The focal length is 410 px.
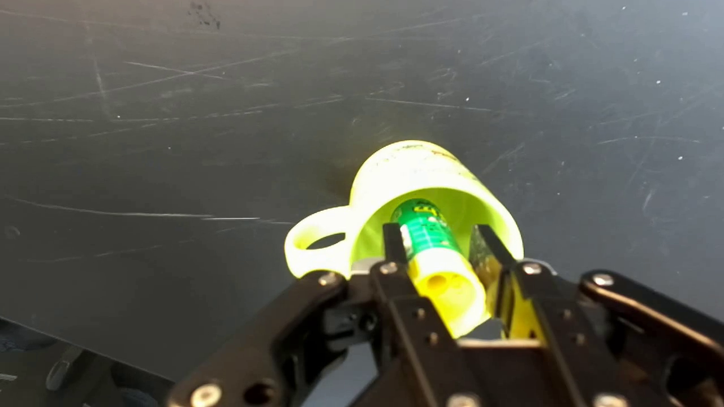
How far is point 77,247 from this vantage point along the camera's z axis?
303mm

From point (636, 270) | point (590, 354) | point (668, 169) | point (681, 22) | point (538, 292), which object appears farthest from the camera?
point (636, 270)

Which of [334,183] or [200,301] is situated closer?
[334,183]

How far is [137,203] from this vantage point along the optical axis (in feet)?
0.957

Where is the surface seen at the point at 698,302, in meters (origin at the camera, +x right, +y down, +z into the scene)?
(0.258, 0.075, 0.320)

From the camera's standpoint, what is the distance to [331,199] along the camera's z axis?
0.955 ft

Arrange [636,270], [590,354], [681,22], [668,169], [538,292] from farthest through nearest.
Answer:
[636,270] → [668,169] → [681,22] → [538,292] → [590,354]

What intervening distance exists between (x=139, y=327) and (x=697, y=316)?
1.145 ft

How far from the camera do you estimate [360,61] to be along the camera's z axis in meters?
0.260

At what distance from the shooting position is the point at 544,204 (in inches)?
11.51

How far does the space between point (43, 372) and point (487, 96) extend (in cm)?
56.5

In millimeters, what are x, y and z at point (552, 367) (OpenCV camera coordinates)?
(38, 33, 84)

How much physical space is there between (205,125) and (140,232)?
0.096m

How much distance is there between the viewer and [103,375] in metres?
0.525

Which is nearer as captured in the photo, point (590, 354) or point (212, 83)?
point (590, 354)

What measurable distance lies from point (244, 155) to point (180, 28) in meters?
0.085

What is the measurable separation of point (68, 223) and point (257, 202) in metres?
0.136

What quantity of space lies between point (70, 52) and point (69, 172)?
0.080m

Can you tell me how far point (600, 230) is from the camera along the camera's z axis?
0.299 metres

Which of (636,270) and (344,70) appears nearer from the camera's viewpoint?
(344,70)

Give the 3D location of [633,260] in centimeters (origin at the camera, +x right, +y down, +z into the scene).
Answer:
(20.0, 4.1, 30.7)

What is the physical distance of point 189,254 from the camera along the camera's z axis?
30.5 centimetres

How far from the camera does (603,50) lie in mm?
258
